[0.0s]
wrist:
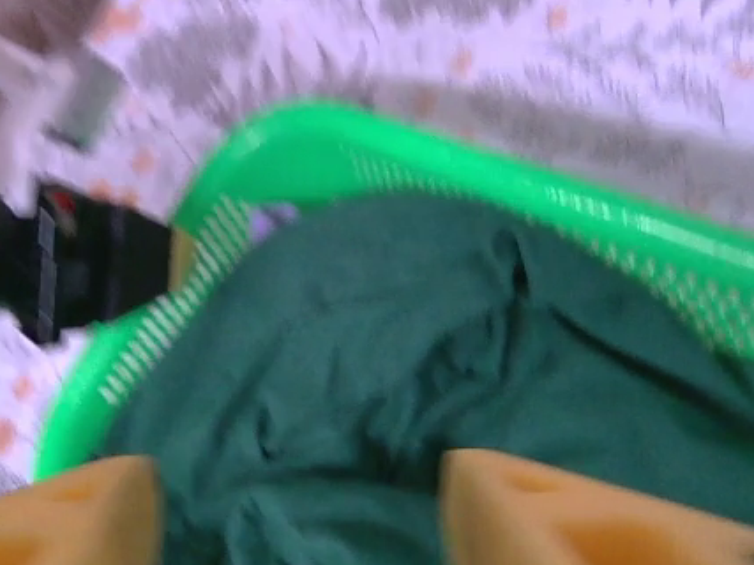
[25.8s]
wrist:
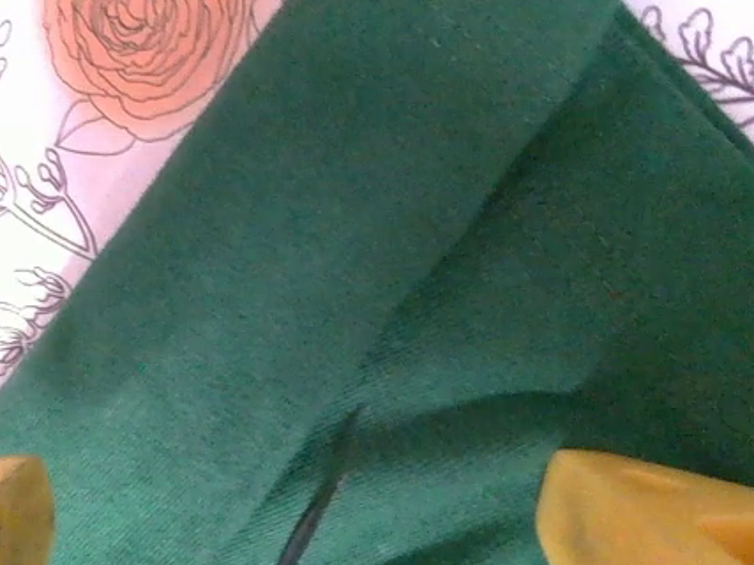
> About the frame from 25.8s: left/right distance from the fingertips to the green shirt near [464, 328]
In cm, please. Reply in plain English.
Best guess: 2cm right.
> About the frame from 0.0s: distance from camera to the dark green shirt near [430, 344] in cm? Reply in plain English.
Depth: 31cm.
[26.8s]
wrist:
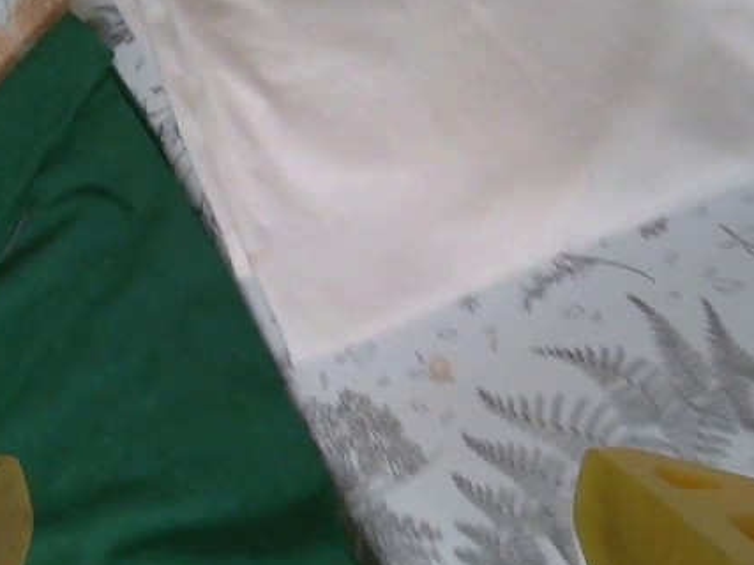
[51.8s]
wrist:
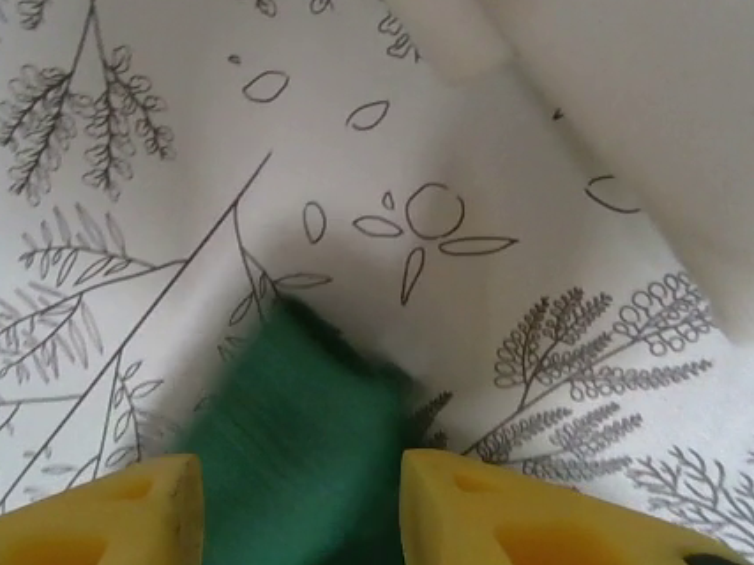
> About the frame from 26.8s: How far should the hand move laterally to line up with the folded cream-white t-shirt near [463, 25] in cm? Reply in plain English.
That's 6cm right.
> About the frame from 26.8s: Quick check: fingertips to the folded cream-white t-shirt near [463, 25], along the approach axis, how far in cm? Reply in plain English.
Approximately 19cm.
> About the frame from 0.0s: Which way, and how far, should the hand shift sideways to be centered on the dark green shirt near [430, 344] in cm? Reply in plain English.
Should be 6cm right.
